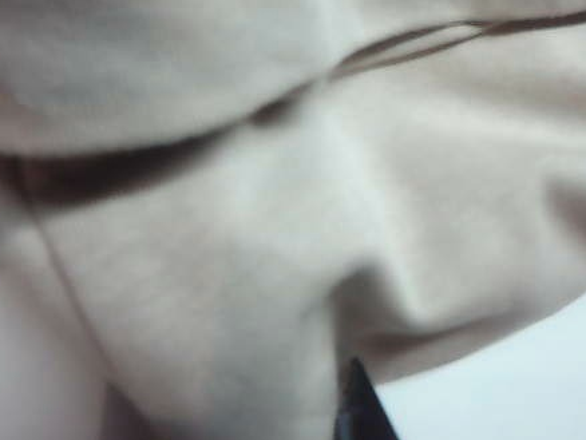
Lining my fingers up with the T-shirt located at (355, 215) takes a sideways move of 0.9 centimetres right.
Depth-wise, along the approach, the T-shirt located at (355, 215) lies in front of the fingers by 1.7 centimetres.
